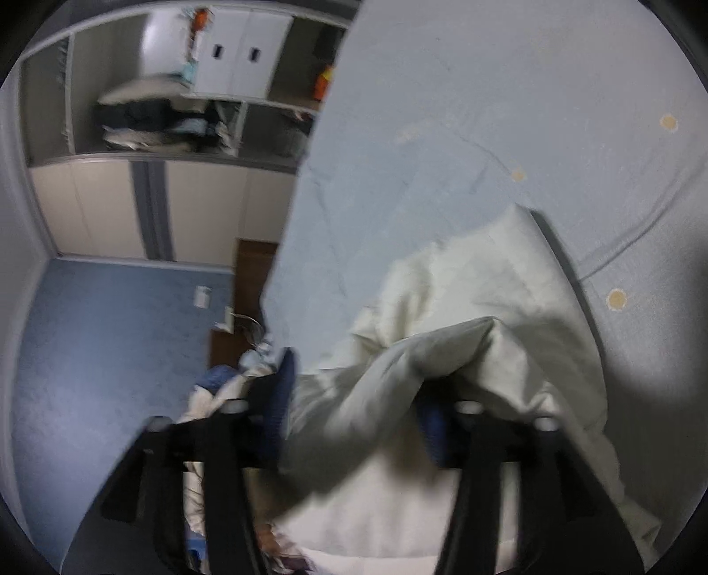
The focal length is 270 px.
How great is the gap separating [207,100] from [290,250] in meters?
0.957

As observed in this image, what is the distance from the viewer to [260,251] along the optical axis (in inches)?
45.72

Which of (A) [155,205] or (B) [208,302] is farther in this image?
(B) [208,302]

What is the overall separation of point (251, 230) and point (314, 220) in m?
1.141

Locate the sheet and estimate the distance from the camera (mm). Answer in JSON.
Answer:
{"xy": [487, 89], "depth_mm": 176}

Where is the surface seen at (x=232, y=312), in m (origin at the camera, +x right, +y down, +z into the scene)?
(-0.707, 0.135, 1.500)

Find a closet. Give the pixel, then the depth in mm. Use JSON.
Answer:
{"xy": [177, 89], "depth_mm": 848}

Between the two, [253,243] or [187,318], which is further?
[187,318]

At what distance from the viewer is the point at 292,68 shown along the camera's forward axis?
3.884 ft

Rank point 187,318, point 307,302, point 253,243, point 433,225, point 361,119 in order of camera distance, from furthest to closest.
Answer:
point 187,318 → point 253,243 → point 307,302 → point 361,119 → point 433,225

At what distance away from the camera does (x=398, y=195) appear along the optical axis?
1.072 feet

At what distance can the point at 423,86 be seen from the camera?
10.26 inches

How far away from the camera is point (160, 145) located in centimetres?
106.1

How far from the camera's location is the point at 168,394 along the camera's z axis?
130.9 cm

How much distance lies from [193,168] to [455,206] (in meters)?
1.442

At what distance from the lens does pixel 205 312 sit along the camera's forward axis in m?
1.695

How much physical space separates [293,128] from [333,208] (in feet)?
4.075

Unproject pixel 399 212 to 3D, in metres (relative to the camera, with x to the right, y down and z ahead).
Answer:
(0.057, -0.095, 0.323)

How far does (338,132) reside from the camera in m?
0.534
